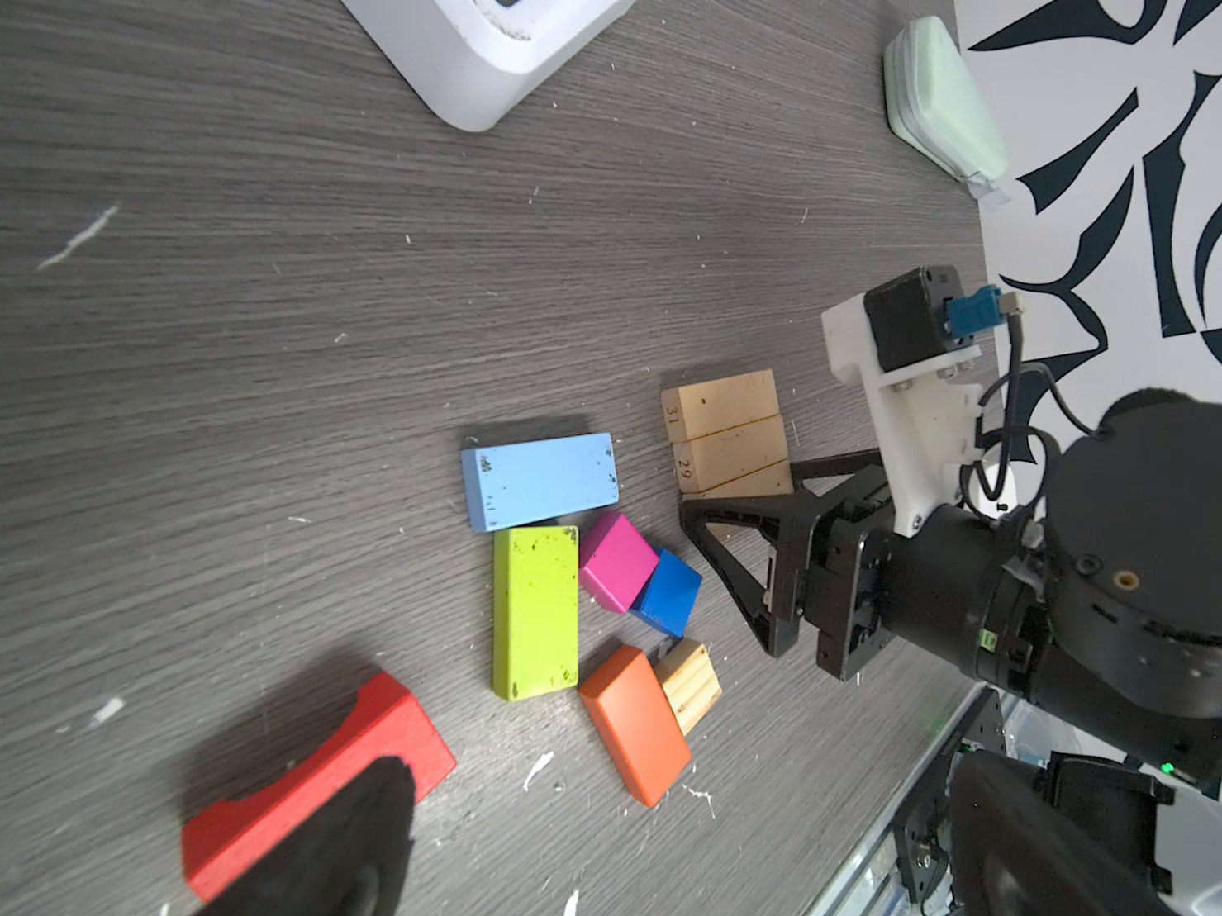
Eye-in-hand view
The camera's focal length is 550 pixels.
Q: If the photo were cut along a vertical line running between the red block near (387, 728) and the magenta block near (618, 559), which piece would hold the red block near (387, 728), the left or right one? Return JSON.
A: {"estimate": "left"}
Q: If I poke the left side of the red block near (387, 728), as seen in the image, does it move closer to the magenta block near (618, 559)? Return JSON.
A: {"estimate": "yes"}
